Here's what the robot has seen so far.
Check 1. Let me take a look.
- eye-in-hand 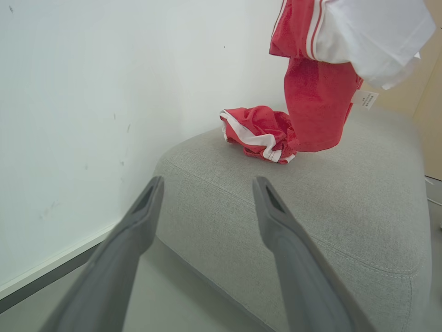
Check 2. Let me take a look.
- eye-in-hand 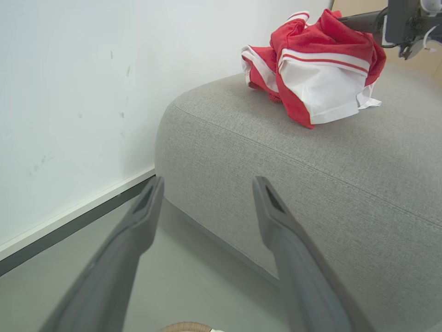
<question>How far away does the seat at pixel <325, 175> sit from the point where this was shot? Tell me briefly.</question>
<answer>307 millimetres or so.</answer>
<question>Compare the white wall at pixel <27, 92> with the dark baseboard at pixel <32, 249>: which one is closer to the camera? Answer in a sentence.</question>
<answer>That's the white wall.</answer>
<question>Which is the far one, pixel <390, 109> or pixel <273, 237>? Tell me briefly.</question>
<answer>Pixel <390, 109>, by depth.</answer>
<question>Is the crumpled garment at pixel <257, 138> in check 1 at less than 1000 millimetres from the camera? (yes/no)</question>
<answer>Yes.</answer>
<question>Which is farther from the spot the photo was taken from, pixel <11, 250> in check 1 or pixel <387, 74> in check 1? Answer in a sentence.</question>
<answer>Pixel <11, 250> in check 1 lies farther out.</answer>
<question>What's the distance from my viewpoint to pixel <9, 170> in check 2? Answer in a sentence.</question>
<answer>That's 360 millimetres.</answer>
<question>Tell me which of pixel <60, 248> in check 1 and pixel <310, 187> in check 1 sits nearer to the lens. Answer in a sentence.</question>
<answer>Pixel <310, 187> in check 1 is closest.</answer>
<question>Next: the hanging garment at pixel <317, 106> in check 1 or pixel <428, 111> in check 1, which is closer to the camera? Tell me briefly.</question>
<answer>The hanging garment at pixel <317, 106> in check 1.</answer>
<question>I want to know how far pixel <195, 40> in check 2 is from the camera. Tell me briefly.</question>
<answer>Looks like 596 millimetres.</answer>
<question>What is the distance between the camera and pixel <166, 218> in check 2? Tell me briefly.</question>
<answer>Looks like 589 millimetres.</answer>
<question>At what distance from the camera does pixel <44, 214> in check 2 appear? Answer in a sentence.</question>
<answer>I'd estimate 441 millimetres.</answer>
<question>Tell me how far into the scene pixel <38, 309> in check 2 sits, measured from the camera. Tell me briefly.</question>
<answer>About 372 millimetres from the camera.</answer>
